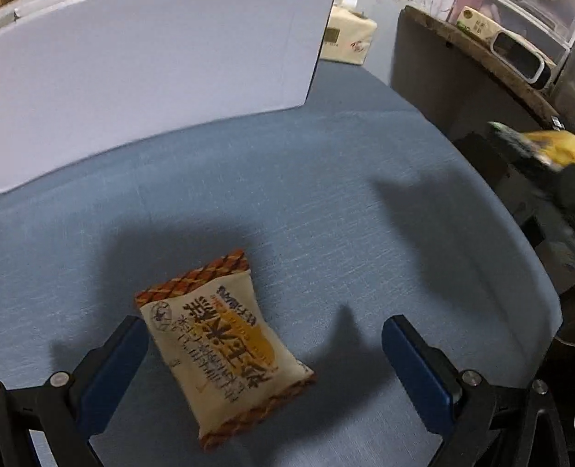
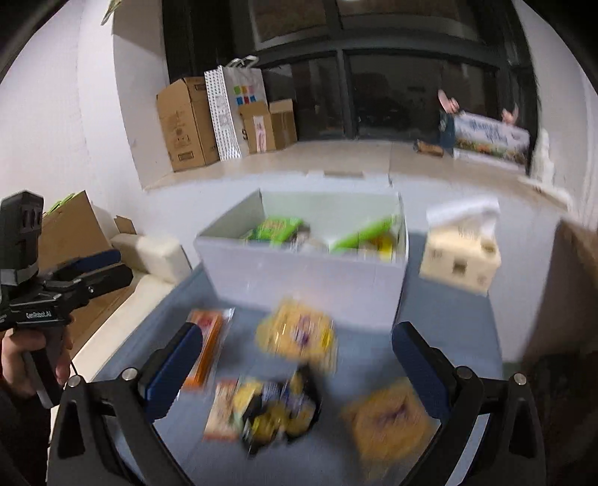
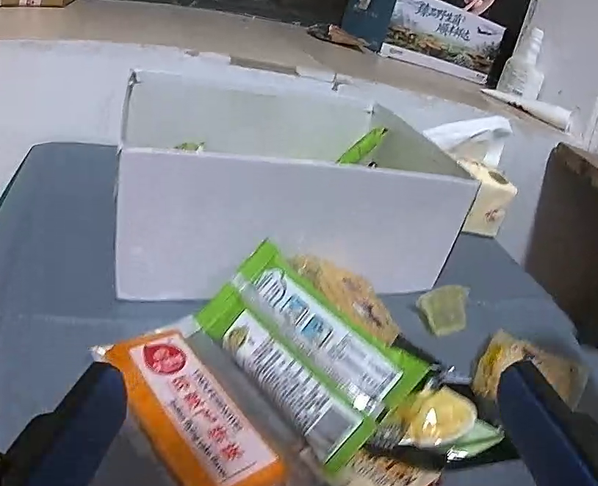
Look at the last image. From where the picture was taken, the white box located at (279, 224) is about 31 cm away.
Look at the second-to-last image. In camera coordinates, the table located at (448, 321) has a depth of 27 cm.
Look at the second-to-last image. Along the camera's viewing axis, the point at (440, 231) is 31 cm out.
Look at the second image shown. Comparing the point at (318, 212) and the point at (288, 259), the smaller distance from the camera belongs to the point at (288, 259).
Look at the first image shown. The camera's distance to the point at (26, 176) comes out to 14 cm.
